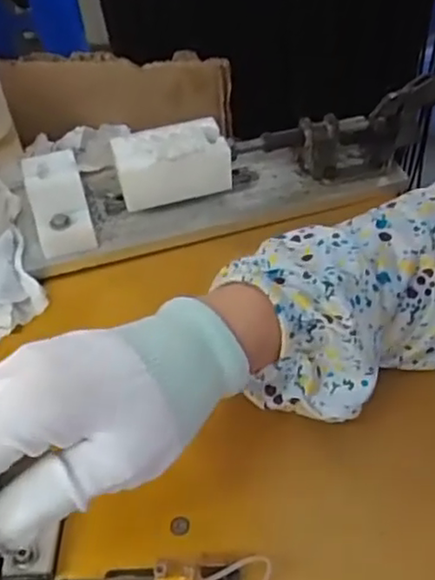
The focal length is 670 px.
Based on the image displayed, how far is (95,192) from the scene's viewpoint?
0.455m

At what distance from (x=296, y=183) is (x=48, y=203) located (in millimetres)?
163

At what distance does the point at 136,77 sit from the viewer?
0.496 m

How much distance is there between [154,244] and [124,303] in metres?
0.042

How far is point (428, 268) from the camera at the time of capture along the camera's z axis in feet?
1.086

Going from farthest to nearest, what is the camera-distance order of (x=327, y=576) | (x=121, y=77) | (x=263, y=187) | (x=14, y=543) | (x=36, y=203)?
(x=121, y=77) → (x=263, y=187) → (x=36, y=203) → (x=327, y=576) → (x=14, y=543)

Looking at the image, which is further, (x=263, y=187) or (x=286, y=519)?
(x=263, y=187)

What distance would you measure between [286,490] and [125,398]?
11.6 centimetres

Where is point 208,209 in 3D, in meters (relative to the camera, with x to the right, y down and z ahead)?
(-0.006, -0.053, 0.439)

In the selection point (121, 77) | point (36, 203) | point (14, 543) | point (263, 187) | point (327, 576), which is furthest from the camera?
point (121, 77)

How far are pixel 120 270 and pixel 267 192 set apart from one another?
0.366ft

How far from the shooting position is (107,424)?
249mm

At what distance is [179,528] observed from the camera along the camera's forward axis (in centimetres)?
31.5

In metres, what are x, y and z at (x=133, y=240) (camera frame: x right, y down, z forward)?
(-0.053, -0.031, 0.428)

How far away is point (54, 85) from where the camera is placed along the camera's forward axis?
50.4cm

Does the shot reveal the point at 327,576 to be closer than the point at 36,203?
Yes

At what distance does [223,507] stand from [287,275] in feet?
0.378

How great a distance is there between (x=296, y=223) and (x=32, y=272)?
0.173m

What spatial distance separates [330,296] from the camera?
0.970ft

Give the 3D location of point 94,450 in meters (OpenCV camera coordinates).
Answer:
(-0.045, 0.059, 0.250)

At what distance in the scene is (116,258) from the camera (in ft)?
1.401

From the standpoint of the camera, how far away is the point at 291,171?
465mm

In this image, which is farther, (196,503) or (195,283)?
(195,283)
